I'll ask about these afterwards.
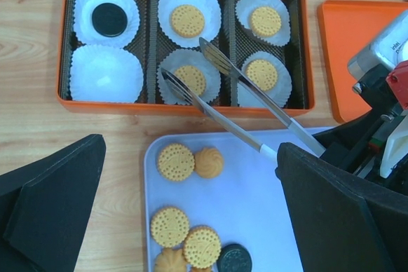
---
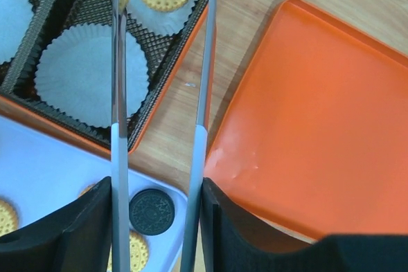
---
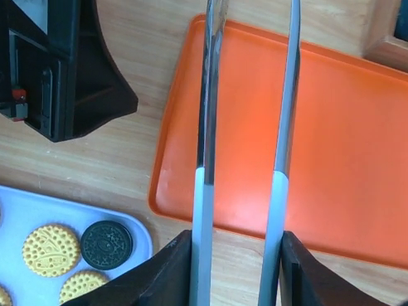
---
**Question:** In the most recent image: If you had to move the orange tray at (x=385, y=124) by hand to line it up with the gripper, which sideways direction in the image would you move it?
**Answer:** left

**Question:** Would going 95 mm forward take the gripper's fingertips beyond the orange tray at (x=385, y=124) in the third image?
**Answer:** no

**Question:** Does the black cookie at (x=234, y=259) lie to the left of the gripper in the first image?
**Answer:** no

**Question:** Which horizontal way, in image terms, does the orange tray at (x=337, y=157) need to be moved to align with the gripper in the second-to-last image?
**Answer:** left

